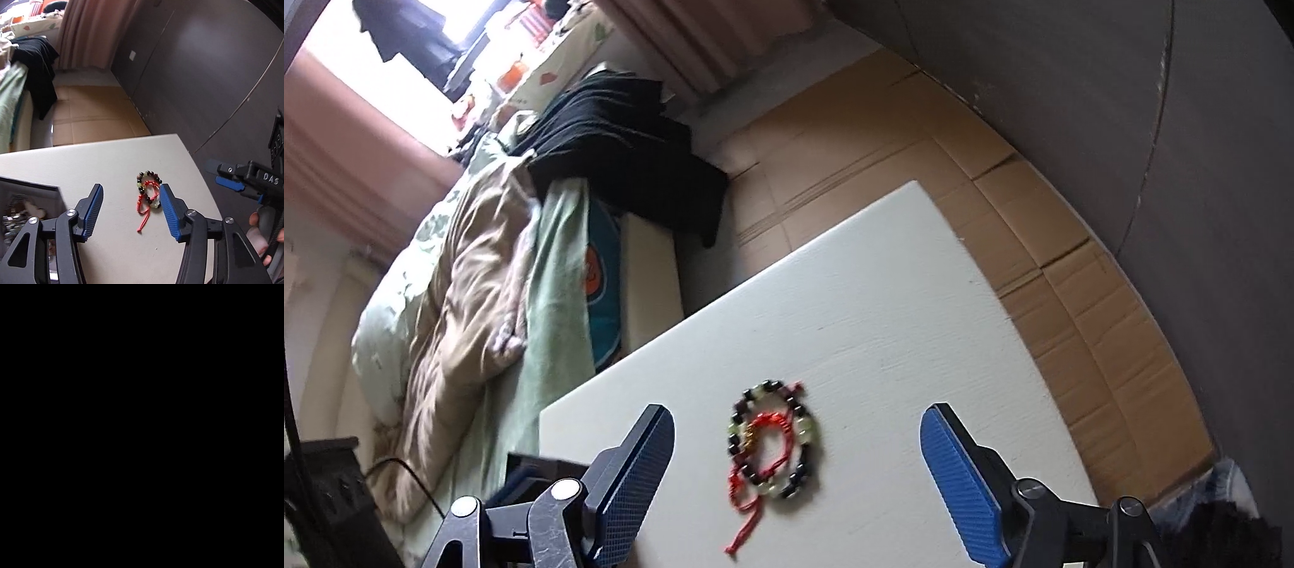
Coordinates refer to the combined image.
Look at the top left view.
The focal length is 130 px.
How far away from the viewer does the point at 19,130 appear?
356 millimetres

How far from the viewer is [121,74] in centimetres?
130.8

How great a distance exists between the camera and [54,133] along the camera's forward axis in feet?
2.312

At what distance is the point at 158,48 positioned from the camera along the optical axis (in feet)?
2.694

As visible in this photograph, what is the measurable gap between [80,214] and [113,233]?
0.130 m

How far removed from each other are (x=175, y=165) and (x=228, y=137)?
0.424 meters

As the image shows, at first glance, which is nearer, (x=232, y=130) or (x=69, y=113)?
(x=232, y=130)

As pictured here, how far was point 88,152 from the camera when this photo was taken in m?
0.230

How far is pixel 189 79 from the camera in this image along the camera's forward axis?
26.88 inches

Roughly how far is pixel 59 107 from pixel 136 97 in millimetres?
647

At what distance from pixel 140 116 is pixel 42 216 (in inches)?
41.35

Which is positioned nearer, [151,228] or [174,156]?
[151,228]

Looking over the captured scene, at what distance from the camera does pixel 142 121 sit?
42.79 inches

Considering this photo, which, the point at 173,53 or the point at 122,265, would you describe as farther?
the point at 173,53

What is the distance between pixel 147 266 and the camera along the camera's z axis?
142 millimetres

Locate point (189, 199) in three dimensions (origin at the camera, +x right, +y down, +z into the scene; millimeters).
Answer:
(101, 117, 251)

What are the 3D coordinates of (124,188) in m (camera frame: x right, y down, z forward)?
(-0.028, 0.079, 0.216)
